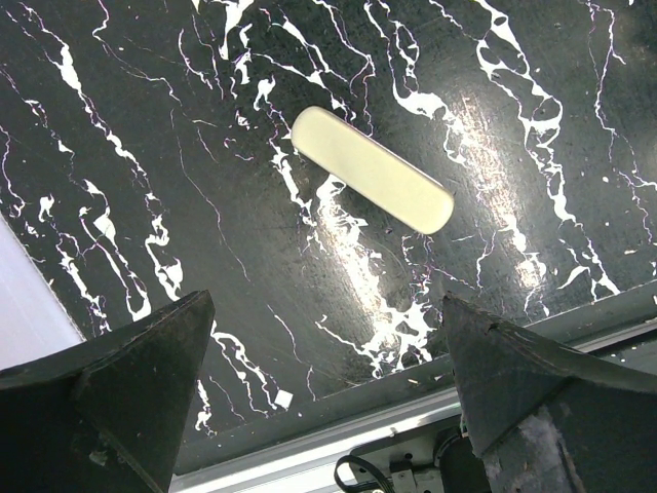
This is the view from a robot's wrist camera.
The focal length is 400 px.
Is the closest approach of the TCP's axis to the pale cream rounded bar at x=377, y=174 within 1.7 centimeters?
No.
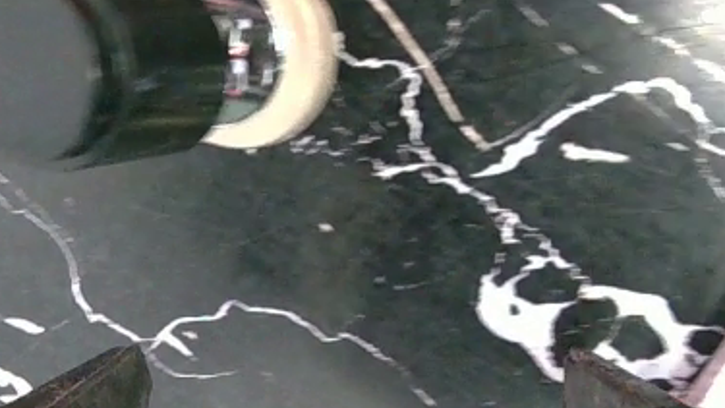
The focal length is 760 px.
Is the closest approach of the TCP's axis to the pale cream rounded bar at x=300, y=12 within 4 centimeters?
No.
